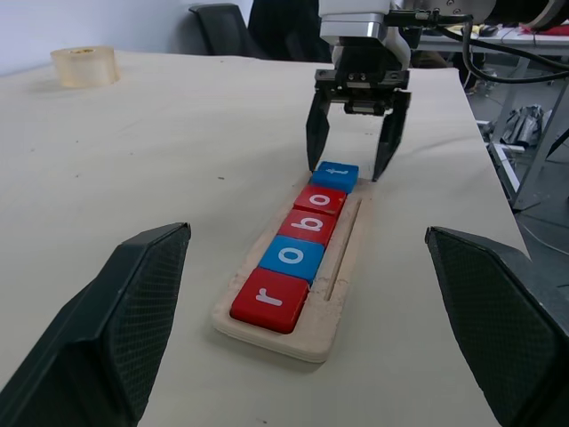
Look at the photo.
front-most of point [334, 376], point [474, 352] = point [474, 352]
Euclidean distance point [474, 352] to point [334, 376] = 3.5 in
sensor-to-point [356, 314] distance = 7.2 in
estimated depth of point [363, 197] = 10.9 in
